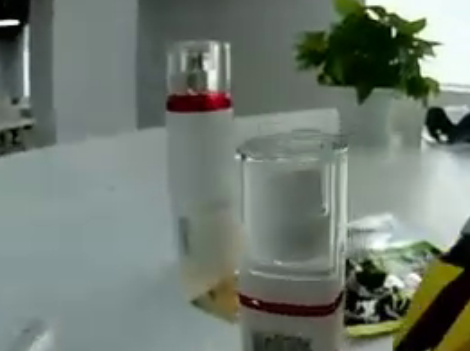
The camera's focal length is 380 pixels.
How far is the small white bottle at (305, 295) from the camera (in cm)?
9.8
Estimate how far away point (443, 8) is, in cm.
200.6
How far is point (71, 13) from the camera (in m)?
2.19
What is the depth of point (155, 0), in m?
3.33
